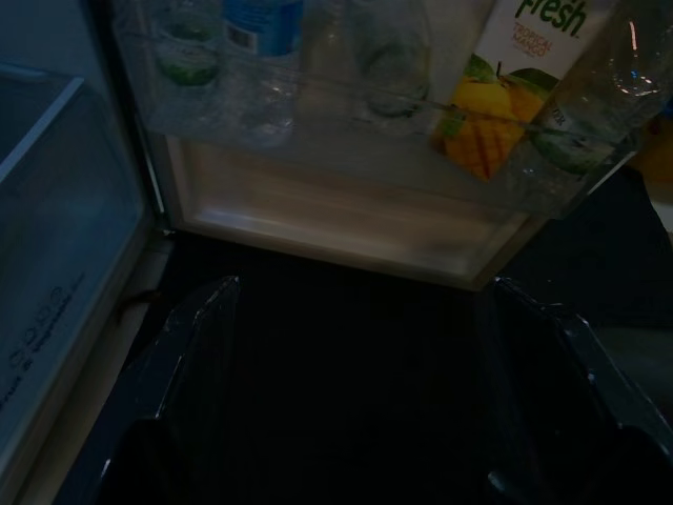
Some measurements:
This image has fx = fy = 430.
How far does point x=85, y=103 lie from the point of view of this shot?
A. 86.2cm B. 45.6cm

B

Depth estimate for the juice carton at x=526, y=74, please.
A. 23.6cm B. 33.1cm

B

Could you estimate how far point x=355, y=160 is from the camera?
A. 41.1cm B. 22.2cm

A

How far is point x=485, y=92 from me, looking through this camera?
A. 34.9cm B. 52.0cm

A

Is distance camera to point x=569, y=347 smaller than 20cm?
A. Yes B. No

A

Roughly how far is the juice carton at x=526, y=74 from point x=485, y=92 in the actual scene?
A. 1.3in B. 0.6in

A

